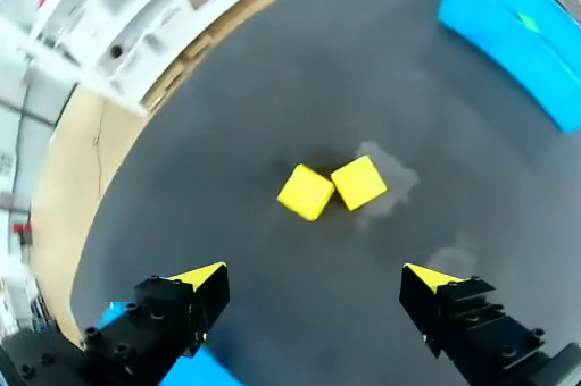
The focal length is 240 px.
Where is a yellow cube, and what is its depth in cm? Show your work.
Location: (359, 183)
Edges: (340, 193), (377, 171)
Size in pixels = sqrt((377 - 340)^2 + (193 - 171)^2) = 43 px
Real size ≈ 3.1 cm
Depth = focal length * real size / size in pixels = 240 * 3.1 / 43 = 17.3 cm
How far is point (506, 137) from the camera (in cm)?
18.1
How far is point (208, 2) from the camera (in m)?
1.034
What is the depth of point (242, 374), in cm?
17.7
